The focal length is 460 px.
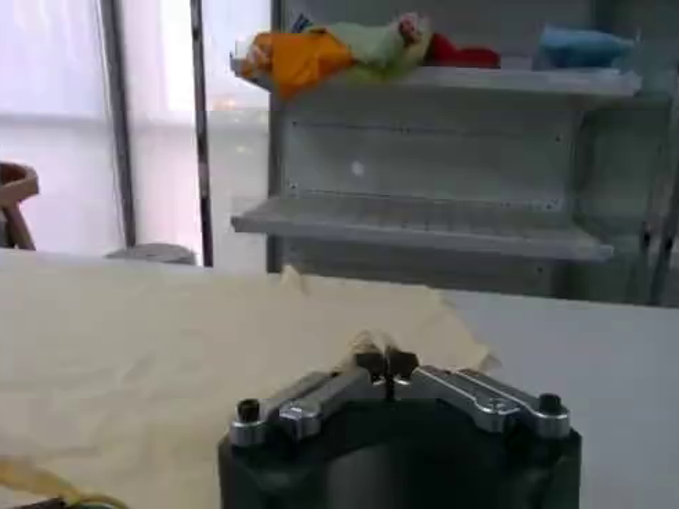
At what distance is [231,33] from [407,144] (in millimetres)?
720

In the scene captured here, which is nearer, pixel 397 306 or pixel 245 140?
pixel 397 306

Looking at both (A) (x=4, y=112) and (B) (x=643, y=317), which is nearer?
(B) (x=643, y=317)

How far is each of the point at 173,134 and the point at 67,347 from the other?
1494 millimetres

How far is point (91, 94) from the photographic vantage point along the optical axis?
178.0 centimetres

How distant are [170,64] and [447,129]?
3.339ft

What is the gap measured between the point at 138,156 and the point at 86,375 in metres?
1.624

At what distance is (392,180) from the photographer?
1391 millimetres

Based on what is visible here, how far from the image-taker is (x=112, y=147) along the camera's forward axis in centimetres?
180.4

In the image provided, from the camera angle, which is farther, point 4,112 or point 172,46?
point 4,112

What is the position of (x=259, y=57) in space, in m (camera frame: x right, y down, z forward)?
(-0.171, -0.424, 1.009)

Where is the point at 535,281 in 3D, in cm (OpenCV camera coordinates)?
(59.8, 8.2, 134.9)

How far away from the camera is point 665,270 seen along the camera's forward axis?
2.876ft

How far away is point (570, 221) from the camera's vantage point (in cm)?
119.5

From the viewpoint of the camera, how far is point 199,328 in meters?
0.423

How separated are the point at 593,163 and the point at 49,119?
6.398ft

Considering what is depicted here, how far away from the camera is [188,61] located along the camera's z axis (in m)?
1.648

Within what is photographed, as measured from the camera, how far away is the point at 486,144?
4.286 ft

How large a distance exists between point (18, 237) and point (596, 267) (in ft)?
5.711

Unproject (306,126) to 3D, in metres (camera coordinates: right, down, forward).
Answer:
(-0.097, -0.386, 1.407)

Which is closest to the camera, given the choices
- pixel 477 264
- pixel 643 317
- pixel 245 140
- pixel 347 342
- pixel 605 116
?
pixel 347 342

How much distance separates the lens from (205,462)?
260 millimetres

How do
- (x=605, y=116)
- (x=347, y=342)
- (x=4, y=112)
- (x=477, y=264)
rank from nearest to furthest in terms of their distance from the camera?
(x=347, y=342) < (x=605, y=116) < (x=477, y=264) < (x=4, y=112)
